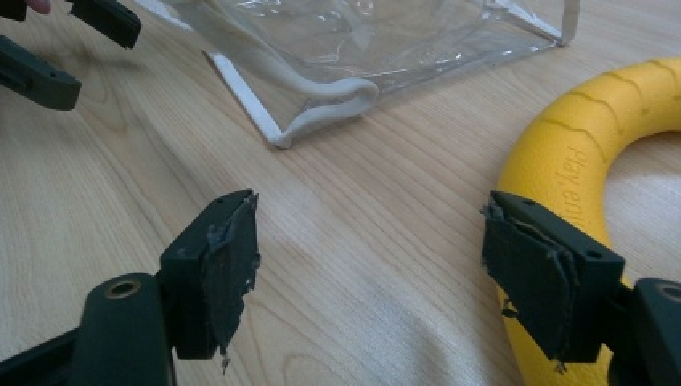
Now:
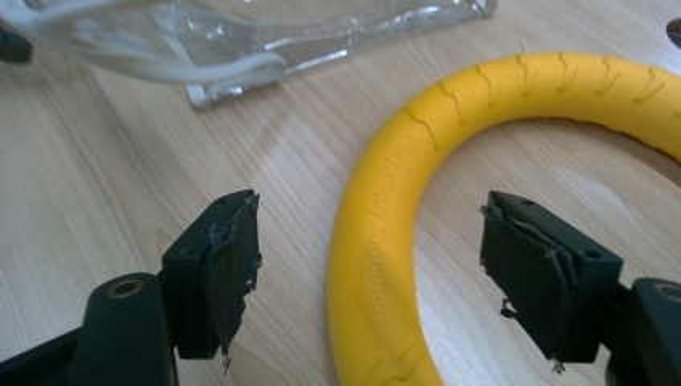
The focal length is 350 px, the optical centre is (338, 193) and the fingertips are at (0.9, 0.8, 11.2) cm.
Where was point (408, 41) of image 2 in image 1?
[490, 71]
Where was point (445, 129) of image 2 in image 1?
[607, 138]
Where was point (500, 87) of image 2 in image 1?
[649, 91]
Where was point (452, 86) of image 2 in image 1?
[595, 92]
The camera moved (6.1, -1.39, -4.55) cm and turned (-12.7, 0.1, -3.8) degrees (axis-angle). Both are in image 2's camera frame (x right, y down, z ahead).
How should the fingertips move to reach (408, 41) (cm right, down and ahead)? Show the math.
Same point in image 1: (490, 71)
Lens distortion: small
Corrected for the turn = (490, 71) rotated by (12.7, -0.1, 3.8) degrees = (517, -13)
Shift in x = 517 - 408 = 109 px
Pixels from centre = 517 - 338 = 179 px
Depth = (focal length · move right - pixels from centre · move ahead) / shift = (350 · 6.1 - 179 · (-4.55)) / 109 = (2135 - (-814.45)) / 109 = 2949.45 / 109 = 27.1 cm
Right of the camera = (x - centre x) · depth / focal length = (408 - 338) · 27.1 / 350 = 5.4 cm
Down from the camera = (y - centre y) · depth / focal length = (41 - 193) · 27.1 / 350 = -11.8 cm
From the fingertips = (right, down, depth) - fingertips = (5.4, -11.8, 27.1) - (0.9, 0.8, 11.2) = (4.5, -12.6, 15.9) cm
Would the fingertips close on that exact spot? no
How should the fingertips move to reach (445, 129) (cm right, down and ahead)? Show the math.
Same point in image 1: (607, 138)
Lens distortion: small
Corrected for the turn = (607, 138) rotated by (12.7, -0.1, 3.8) degrees = (627, 74)
Shift in x = 627 - 445 = 182 px
Pixels from centre = 627 - 338 = 289 px
Depth = (focal length · move right - pixels from centre · move ahead) / shift = (350 · 6.1 - 289 · (-4.55)) / 182 = (2135 - (-1314.95)) / 182 = 3449.95 / 182 = 19.0 cm
Right of the camera = (x - centre x) · depth / focal length = (445 - 338) · 19.0 / 350 = 5.8 cm
Down from the camera = (y - centre y) · depth / focal length = (129 - 193) · 19.0 / 350 = -3.5 cm
From the fingertips = (right, down, depth) - fingertips = (5.8, -3.5, 19.0) - (0.9, 0.8, 11.2) = (4.9, -4.3, 7.8) cm
Would the fingertips close on that exact spot? no
